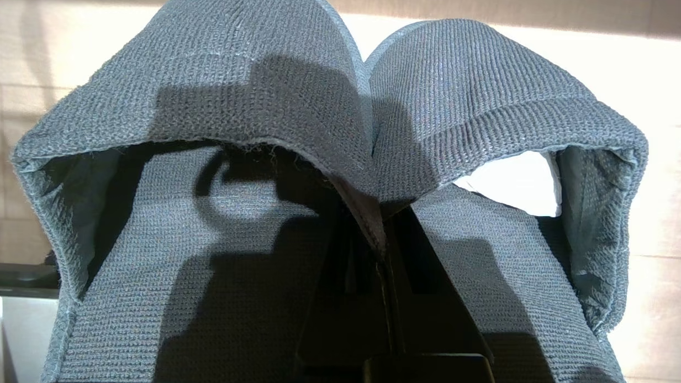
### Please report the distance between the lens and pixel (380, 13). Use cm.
48.8 cm.

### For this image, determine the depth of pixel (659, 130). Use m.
0.502 m.

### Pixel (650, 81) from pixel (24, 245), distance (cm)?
93.7 cm.

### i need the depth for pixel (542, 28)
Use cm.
48.7 cm.

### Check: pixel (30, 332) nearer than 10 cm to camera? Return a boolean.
False

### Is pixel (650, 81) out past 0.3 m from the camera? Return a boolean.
True

